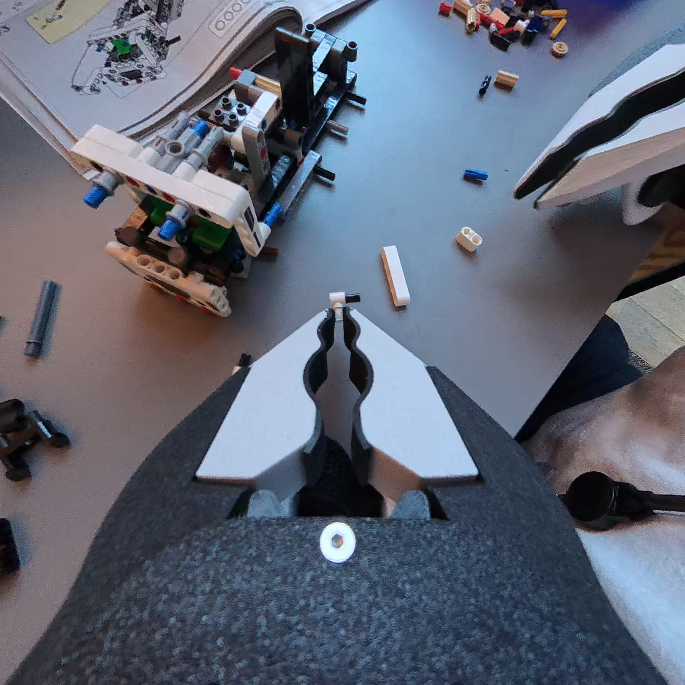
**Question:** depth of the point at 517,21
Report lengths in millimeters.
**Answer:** 241

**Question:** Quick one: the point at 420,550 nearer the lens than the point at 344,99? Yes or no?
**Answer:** yes

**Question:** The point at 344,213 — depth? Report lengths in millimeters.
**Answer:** 191

